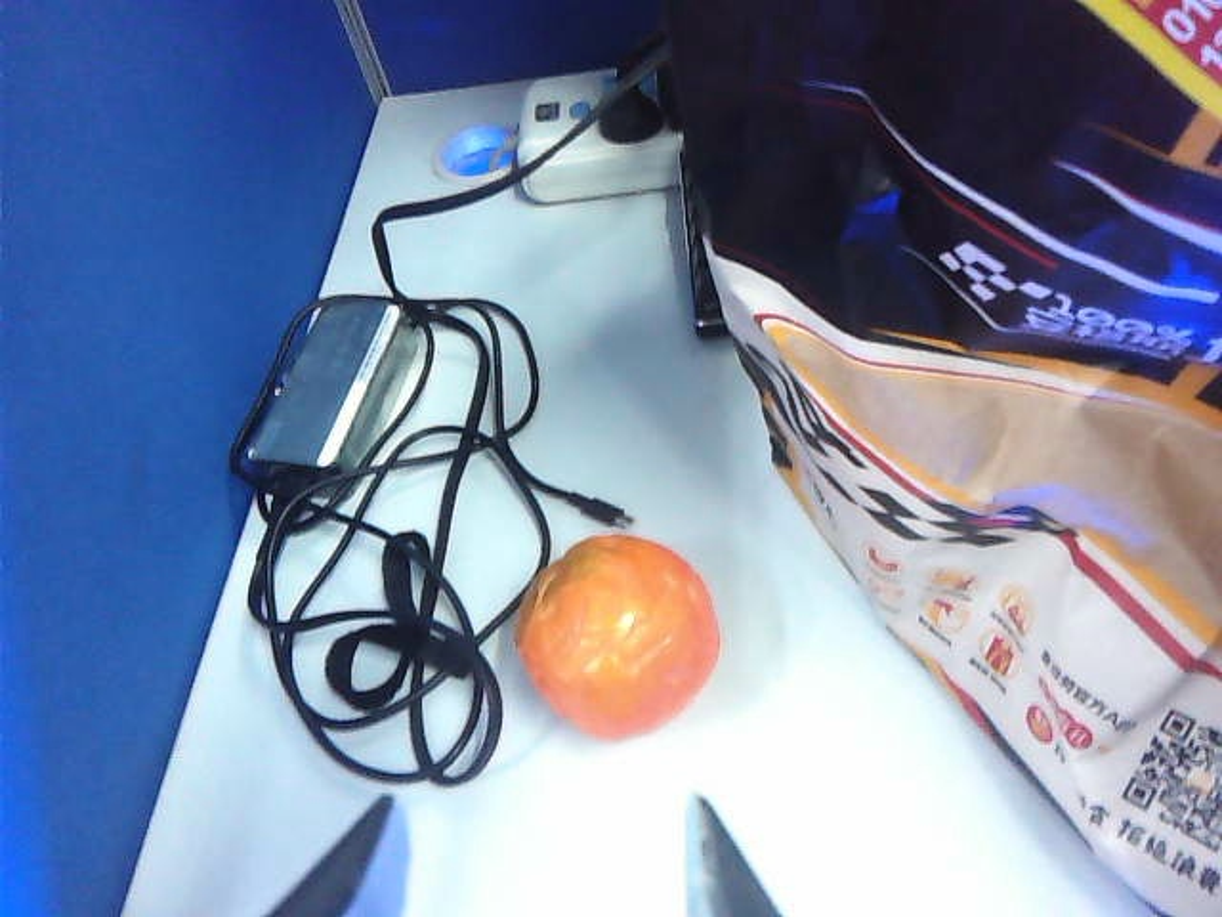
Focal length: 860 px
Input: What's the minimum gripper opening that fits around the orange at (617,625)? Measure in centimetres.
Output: 6.9 cm
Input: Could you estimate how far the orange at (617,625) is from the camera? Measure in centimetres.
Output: 29.4 cm
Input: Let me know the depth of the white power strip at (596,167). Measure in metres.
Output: 0.537 m
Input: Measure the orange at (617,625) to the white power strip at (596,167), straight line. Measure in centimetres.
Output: 34.0 cm
